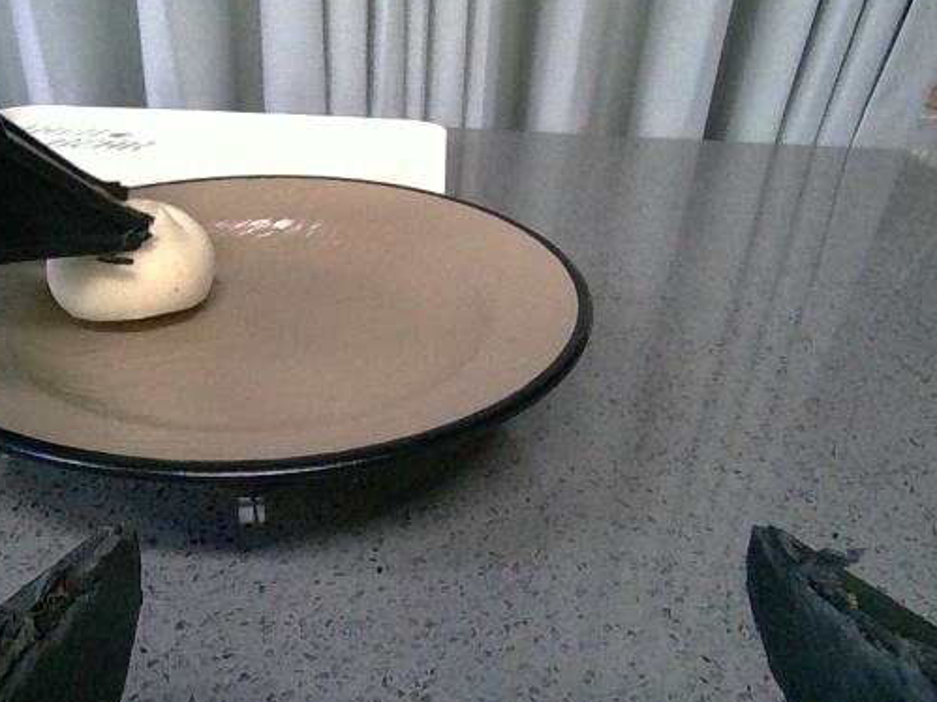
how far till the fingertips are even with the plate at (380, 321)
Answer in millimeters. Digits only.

179

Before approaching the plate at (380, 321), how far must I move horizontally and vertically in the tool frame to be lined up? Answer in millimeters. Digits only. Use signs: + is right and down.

-4, 53

